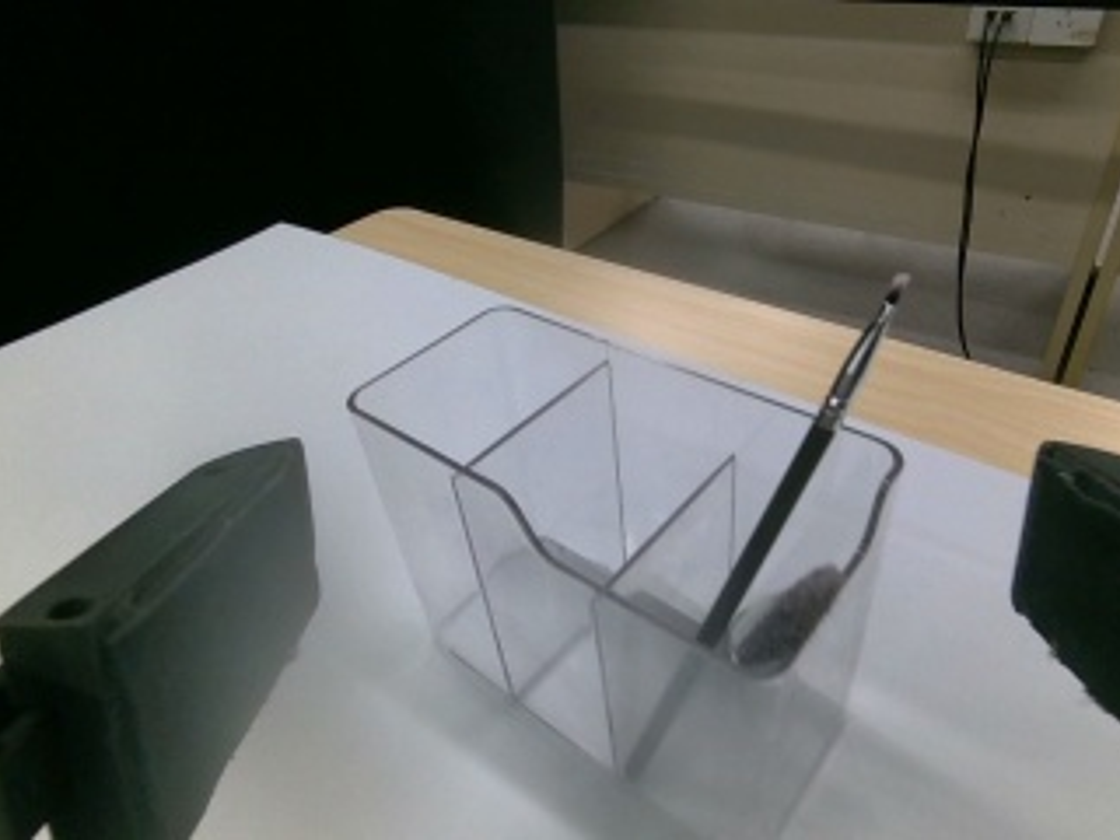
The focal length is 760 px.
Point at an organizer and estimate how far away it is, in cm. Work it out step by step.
Location: (579, 463)
Endpoints: (540, 718), (666, 366)
Apparent size = √((666 − 540)² + (718 − 366)²) = 374 px
True size ≈ 11.0 cm
Depth = focal length × true size / apparent size = 760 × 11.0 / 374 = 22.4 cm
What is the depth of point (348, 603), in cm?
27.4
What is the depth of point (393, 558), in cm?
29.0
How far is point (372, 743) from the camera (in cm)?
23.0
